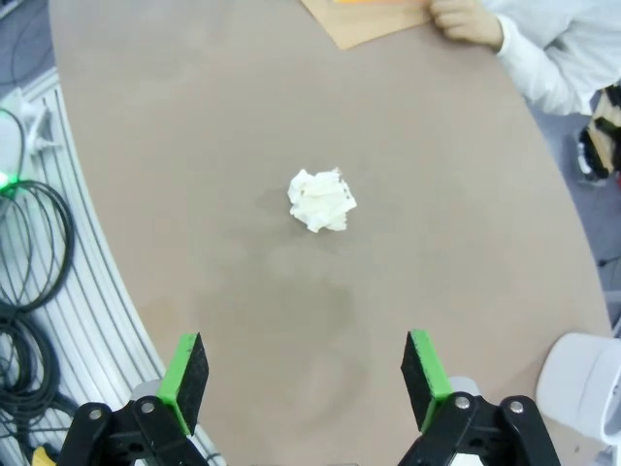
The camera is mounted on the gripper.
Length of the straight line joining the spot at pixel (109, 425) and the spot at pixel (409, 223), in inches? 14.4 in
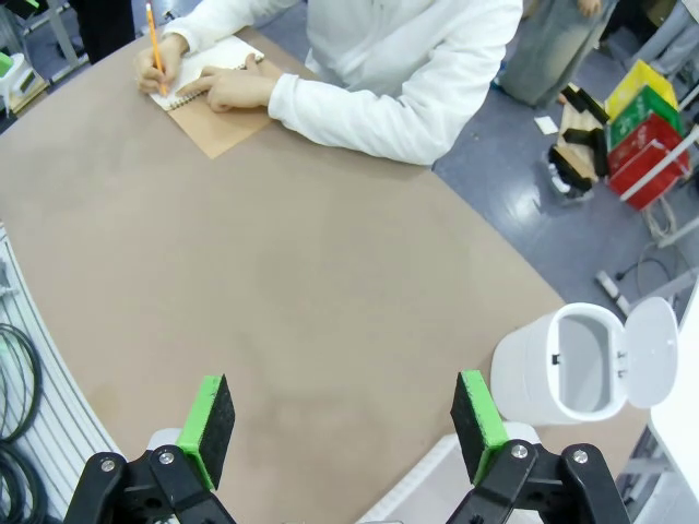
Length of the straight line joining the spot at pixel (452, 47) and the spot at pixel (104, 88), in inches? 24.5 in
